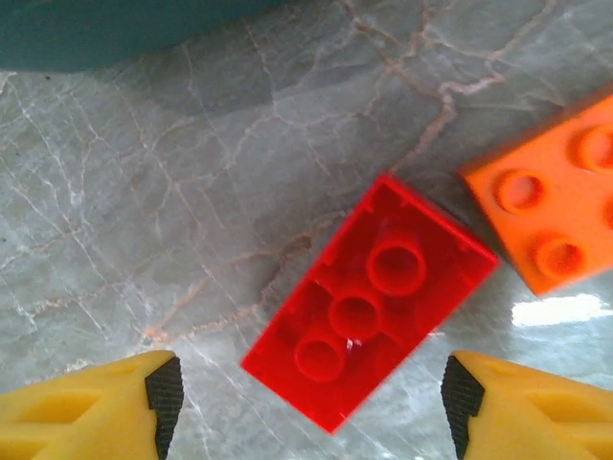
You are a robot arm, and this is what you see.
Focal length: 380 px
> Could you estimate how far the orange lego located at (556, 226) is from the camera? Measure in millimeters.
78
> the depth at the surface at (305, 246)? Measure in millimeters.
113
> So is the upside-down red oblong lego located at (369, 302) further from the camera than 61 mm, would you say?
yep
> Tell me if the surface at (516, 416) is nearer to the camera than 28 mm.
nope
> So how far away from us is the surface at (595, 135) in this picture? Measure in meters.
0.072
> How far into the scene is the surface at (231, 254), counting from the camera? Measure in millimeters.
119
